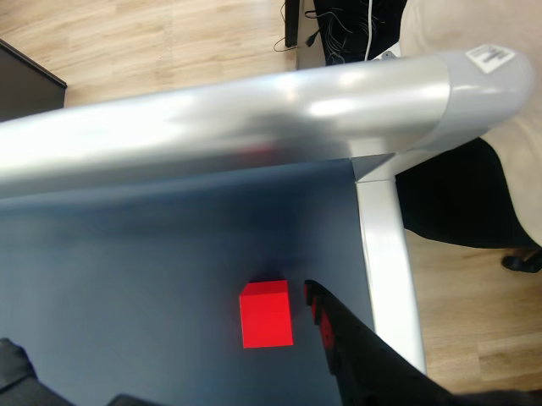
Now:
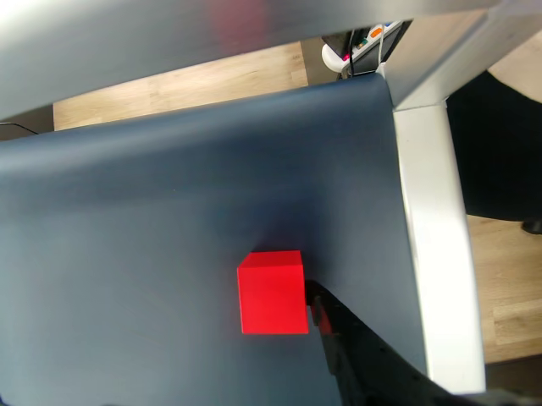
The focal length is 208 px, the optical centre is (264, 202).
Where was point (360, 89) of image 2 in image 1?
moved
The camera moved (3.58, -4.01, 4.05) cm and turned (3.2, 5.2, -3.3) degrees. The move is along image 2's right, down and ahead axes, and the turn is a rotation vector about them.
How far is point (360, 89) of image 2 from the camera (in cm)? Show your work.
Same point in image 1: it moved, so can't triangulate
Estimated depth: about 12.1 cm
